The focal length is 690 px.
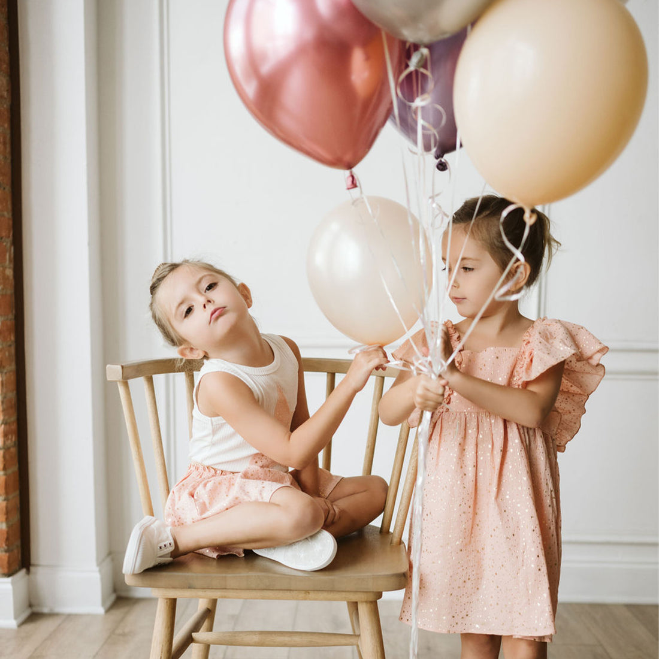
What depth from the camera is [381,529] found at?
4.04 feet

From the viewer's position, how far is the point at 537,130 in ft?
2.42

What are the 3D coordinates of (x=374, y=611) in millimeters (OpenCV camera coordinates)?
(69, 435, 1062)

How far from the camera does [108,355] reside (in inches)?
76.1

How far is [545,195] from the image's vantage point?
80 centimetres

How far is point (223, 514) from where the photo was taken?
106 cm

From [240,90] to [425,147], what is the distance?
0.28 meters

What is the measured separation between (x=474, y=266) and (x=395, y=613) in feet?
3.77

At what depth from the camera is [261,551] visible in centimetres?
108

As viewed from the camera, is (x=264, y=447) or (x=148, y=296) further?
(x=148, y=296)

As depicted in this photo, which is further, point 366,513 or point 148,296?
point 148,296

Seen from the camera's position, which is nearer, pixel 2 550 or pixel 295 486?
pixel 295 486

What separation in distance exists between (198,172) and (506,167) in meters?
1.30

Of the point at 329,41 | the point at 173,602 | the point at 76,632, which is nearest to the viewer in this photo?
the point at 329,41

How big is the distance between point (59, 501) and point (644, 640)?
61.4 inches

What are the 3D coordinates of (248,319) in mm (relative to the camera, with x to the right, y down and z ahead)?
(-146, -18, 1236)

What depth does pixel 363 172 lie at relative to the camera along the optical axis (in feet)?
6.25

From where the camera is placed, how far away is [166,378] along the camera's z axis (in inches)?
76.2

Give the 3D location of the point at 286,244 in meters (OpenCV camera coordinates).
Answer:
(-0.12, -0.24, 1.92)

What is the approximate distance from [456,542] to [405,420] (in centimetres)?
21

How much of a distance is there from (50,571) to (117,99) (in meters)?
1.30

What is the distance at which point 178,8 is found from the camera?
188cm

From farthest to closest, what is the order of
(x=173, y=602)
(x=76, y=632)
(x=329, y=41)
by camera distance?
(x=76, y=632), (x=173, y=602), (x=329, y=41)
